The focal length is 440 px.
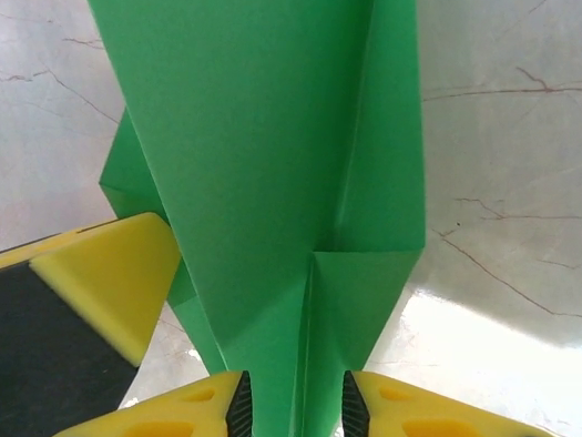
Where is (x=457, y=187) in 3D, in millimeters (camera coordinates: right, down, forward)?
(40, -7, 106)

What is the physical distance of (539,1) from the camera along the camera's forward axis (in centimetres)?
8.9

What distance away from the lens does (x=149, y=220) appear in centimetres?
12.2

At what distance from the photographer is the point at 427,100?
0.342ft

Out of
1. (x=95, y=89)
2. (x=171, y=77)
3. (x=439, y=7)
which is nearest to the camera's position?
(x=171, y=77)

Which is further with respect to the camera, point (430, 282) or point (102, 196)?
point (102, 196)

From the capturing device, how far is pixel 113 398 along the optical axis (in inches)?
4.04

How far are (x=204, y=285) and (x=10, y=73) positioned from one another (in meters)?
0.14

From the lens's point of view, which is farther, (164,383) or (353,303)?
(164,383)

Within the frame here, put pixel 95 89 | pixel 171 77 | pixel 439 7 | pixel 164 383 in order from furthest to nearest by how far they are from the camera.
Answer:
pixel 164 383 > pixel 95 89 > pixel 439 7 > pixel 171 77

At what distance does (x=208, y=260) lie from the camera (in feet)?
0.33

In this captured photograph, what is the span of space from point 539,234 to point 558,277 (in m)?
0.01

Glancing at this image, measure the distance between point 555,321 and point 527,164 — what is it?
0.125 ft

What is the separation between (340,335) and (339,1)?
80mm

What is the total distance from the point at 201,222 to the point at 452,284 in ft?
0.22

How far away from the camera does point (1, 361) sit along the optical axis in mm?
91

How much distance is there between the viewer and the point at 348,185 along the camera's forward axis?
108mm

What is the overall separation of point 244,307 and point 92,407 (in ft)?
0.14

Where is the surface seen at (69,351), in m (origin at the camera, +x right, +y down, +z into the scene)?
(-0.050, 0.030, 0.098)

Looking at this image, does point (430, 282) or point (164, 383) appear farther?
point (164, 383)

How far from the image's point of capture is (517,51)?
0.09 metres

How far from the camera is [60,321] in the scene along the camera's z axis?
97 millimetres

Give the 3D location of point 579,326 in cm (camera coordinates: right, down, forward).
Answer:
(6.7, 2.5, 10.0)
